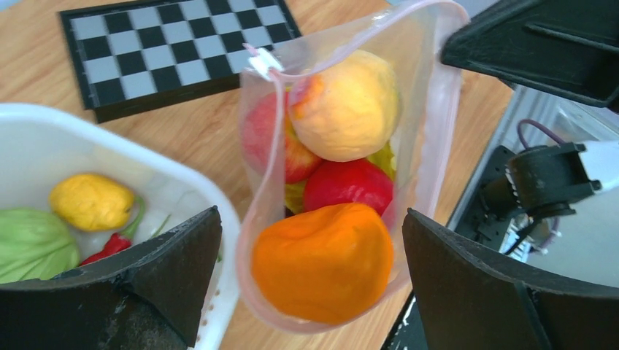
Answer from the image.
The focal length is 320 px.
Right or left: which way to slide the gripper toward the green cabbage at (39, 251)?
Left.
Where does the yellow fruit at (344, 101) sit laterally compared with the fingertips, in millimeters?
Right 18 millimeters.
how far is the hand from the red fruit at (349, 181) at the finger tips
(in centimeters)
~9.6 centimeters.
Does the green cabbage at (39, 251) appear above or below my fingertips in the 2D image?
Below.
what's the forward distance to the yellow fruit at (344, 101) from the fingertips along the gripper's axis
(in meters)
~0.068 meters.
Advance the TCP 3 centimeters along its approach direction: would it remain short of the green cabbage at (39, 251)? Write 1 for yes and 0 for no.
1
